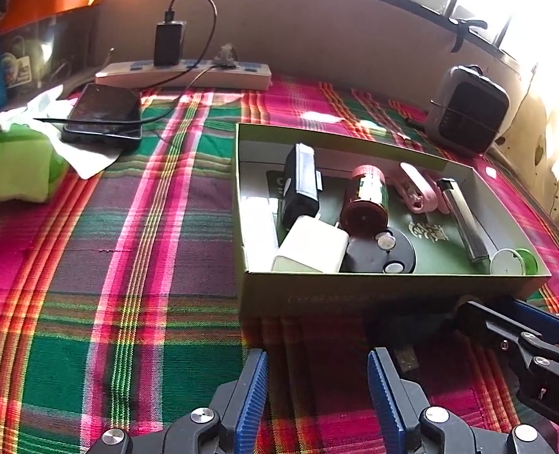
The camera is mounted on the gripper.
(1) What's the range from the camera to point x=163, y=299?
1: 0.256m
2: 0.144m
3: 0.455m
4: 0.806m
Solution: 2
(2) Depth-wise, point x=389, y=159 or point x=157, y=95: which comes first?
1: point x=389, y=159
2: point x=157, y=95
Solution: 1
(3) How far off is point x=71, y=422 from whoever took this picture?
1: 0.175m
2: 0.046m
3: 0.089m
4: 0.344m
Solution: 3
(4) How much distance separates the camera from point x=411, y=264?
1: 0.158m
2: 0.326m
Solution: 1
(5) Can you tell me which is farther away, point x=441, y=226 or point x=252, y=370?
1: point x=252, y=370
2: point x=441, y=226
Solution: 2
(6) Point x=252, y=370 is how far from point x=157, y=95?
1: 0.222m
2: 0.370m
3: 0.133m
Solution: 2
